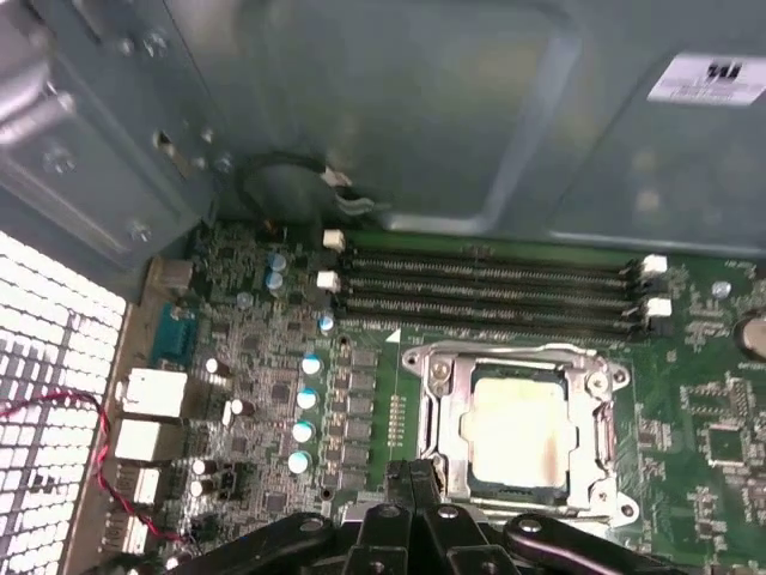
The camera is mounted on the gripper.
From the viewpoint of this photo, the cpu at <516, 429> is 200 mm away.
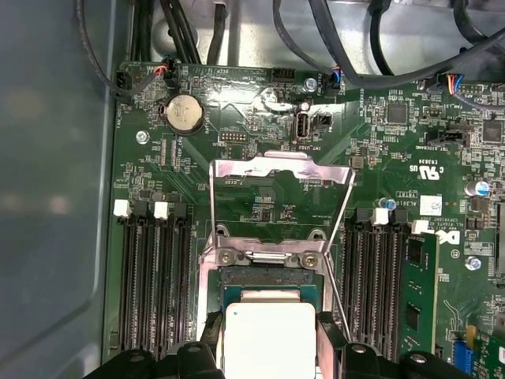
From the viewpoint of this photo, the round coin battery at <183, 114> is 173 mm away.
